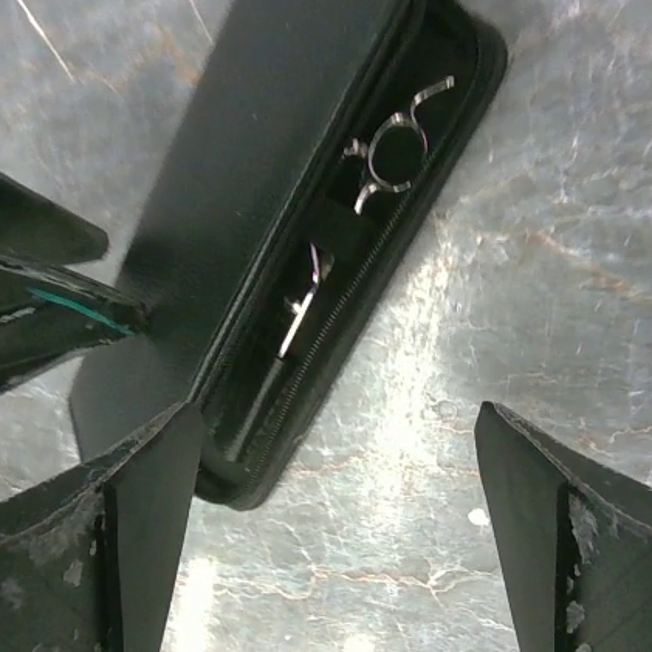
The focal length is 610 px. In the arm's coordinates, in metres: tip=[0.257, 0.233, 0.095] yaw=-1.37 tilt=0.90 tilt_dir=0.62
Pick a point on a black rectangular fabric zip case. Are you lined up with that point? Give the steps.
Black rectangular fabric zip case: pixel (347, 85)
Spot straight below the gripper: (444, 376)
Error right in the image ≈ -0.018 m
Error up in the image ≈ 0.096 m
Image right, in the arm's axes = (cos(yaw), sin(yaw)) = (cos(-1.37), sin(-1.37)) = (0.199, -0.980)
Image up, in the arm's axes = (-sin(yaw), cos(yaw)) = (0.980, 0.199)
Move = error right * image right + error up * image up = -0.018 * (0.199, -0.980) + 0.096 * (0.980, 0.199) = (0.090, 0.037) m
Target = tip + move = (0.257, 0.233) + (0.090, 0.037) = (0.347, 0.270) m
Distance to move = sqrt(0.090^2 + 0.037^2) = 0.097 m
Lined up (within 0.02 m)? 0.097 >= 0.02, so no
